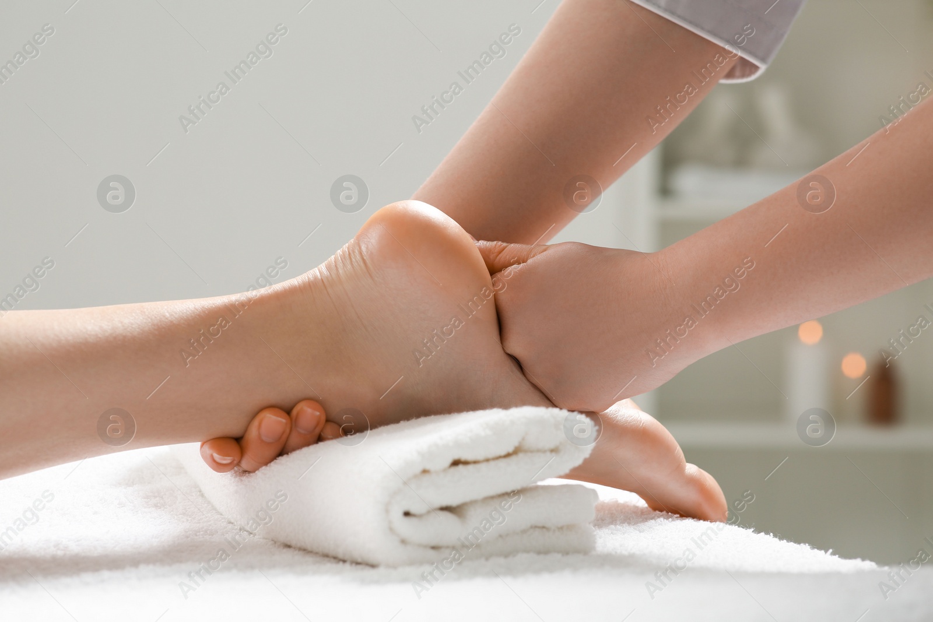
will need to grip the blurred bottle, how wide is it
Options: 67 millimetres | 39 millimetres | 114 millimetres | 194 millimetres
39 millimetres
Okay, and how long is the blurred bottle?
Options: 43 millimetres | 88 millimetres
88 millimetres
